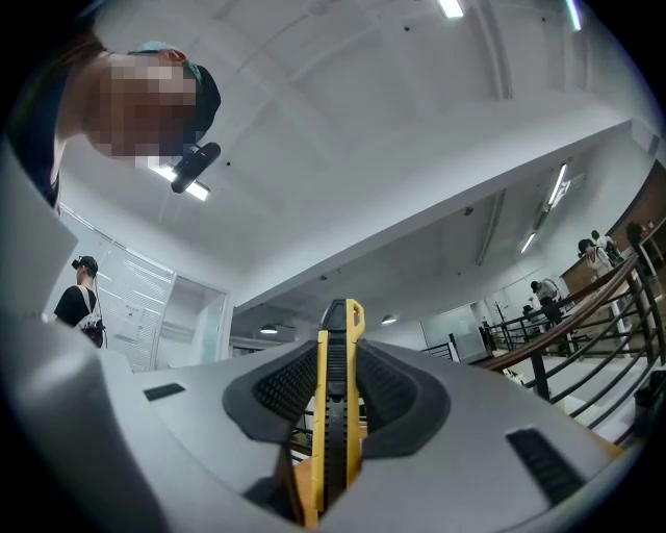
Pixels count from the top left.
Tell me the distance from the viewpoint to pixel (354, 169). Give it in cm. Depth: 198 cm.
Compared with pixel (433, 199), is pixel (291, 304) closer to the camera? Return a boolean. false
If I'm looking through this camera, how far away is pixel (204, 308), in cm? Its depth is about 270 cm.
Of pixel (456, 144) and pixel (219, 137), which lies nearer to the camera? Pixel (456, 144) is closer to the camera.
